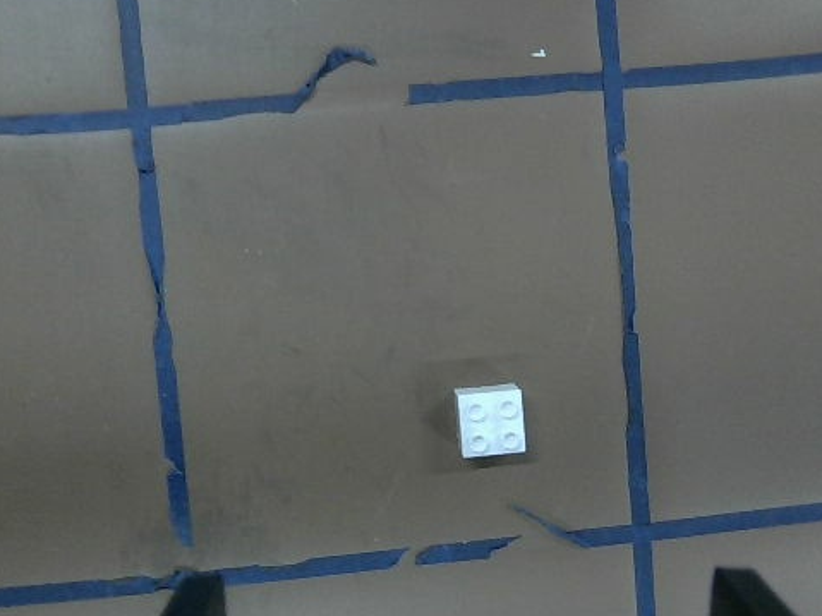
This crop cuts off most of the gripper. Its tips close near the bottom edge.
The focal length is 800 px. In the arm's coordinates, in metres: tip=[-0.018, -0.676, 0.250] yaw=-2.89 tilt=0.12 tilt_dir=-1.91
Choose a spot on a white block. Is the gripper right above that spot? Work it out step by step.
White block: at (491, 410)
Going straight down, the gripper lands at: (399, 411)
Gap right in the image ≈ 0.044 m
Gap up in the image ≈ 0.002 m
Image right, in the arm's axes = (cos(yaw), sin(yaw)) = (cos(-2.89), sin(-2.89)) = (-0.969, -0.249)
Image up, in the arm's axes = (-sin(yaw), cos(yaw)) = (0.249, -0.969)
Move = gap right × image right + gap up × image up = 0.044 × (-0.969, -0.249) + 0.002 × (0.249, -0.969) = (-0.042, -0.013) m
Goal = tip + move = (-0.018, -0.676) + (-0.042, -0.013) = (-0.060, -0.689) m
Length of the move = √((-0.042)² + (-0.013)²) = 0.044 m
Lined up (within 0.02 m)? 0.044 ≥ 0.02, so no
